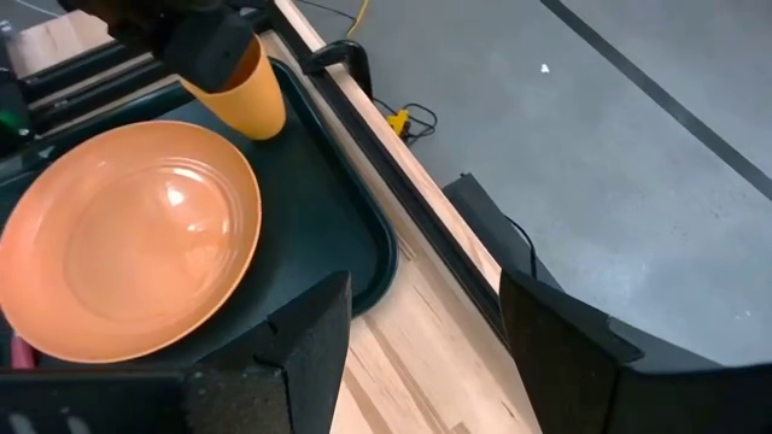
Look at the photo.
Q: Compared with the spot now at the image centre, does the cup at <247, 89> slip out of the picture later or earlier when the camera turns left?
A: later
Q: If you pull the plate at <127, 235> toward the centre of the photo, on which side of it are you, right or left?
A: right
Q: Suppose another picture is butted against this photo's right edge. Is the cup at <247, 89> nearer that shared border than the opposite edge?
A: no
